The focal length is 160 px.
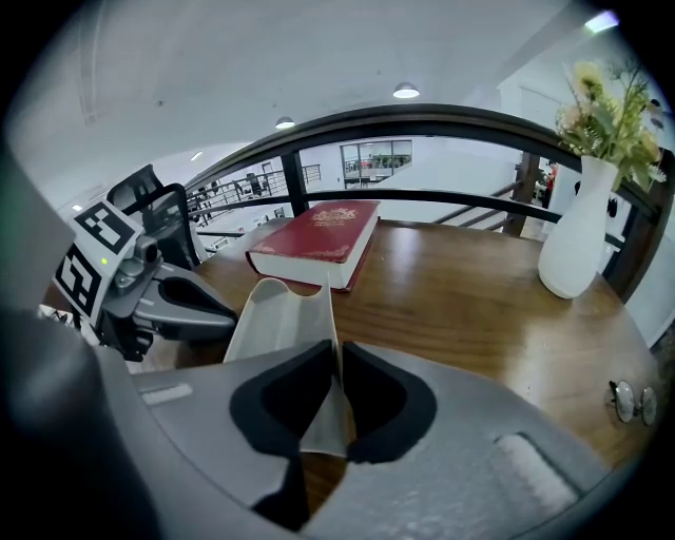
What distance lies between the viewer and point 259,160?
1.659 ft

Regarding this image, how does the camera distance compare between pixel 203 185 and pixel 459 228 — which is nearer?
pixel 459 228

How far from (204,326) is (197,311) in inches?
0.63

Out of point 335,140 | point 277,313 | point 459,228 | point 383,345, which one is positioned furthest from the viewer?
point 335,140

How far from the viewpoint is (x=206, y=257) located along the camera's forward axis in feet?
2.408

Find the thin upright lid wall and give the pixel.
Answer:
(332, 343)

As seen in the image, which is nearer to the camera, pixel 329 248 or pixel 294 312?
pixel 294 312

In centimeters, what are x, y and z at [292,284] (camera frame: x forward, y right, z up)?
(22.9, -6.7, -2.8)

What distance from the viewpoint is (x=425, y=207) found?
159.0 centimetres

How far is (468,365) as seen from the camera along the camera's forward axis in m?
0.105

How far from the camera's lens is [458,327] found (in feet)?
0.453

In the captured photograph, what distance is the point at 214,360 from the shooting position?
138mm

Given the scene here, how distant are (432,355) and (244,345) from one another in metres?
0.188

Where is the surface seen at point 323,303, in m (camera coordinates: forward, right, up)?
(0.185, -0.018, -0.045)

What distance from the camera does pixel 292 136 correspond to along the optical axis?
406mm

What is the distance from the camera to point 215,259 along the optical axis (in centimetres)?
33.3

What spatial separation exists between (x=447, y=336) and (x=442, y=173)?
201.9 cm

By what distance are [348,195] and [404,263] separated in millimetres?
328
